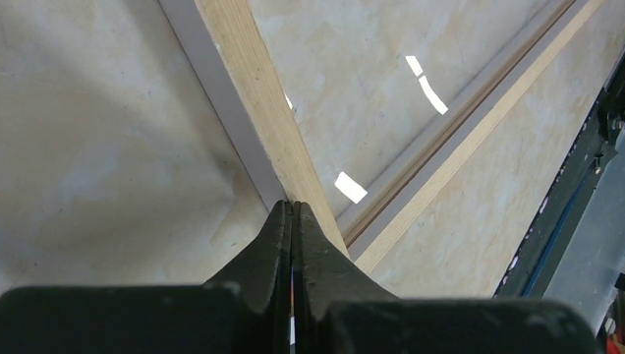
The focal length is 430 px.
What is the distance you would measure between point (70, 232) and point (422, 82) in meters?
0.172

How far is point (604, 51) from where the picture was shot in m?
0.412

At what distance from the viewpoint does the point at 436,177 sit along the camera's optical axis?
0.742ft

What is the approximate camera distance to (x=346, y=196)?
0.202 m

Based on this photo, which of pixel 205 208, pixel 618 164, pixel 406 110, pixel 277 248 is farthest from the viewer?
pixel 618 164

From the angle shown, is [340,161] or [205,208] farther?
[340,161]

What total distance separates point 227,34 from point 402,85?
4.42 inches

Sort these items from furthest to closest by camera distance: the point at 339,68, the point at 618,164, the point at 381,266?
1. the point at 618,164
2. the point at 381,266
3. the point at 339,68

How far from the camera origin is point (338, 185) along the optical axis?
19.6 centimetres

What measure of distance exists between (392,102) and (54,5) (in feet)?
0.485

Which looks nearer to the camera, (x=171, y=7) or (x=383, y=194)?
(x=171, y=7)

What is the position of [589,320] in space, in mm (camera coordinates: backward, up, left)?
(-719, -232, -450)

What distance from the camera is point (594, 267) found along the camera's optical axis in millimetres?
634

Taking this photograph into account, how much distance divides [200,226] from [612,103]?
0.473m

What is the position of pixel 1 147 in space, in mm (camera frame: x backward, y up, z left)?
(-102, 7, 78)

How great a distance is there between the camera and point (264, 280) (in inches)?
3.20

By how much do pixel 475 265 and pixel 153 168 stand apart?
0.280m

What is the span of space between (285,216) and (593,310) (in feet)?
2.546

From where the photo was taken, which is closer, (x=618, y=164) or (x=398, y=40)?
(x=398, y=40)

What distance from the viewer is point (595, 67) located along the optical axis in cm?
40.4

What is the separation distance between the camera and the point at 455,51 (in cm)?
23.1

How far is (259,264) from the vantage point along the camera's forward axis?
3.56 inches

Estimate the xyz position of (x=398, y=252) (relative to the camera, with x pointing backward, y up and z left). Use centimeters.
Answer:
(-25.2, -4.3, -5.0)
